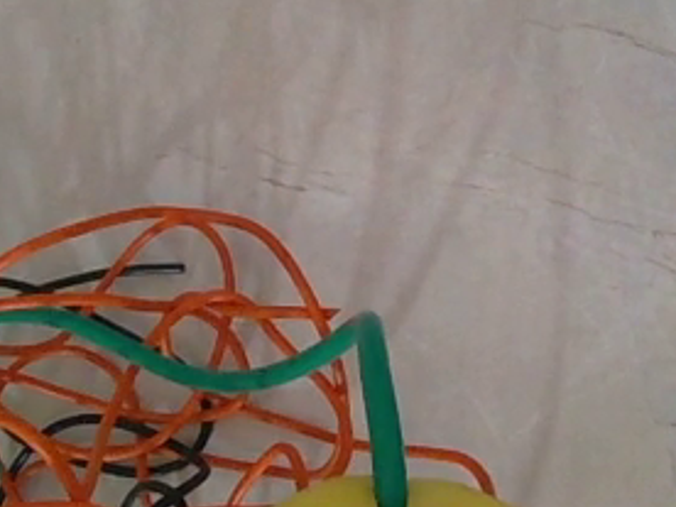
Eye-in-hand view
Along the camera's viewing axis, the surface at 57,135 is 19.7 centimeters out.
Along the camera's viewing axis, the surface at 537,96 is 16.7 centimeters out.
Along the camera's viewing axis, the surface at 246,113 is 18.5 centimeters out.
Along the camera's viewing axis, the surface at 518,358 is 16.3 centimeters out.
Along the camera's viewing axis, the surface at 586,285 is 16.1 centimeters out.
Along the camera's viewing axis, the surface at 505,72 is 17.0 centimeters out.
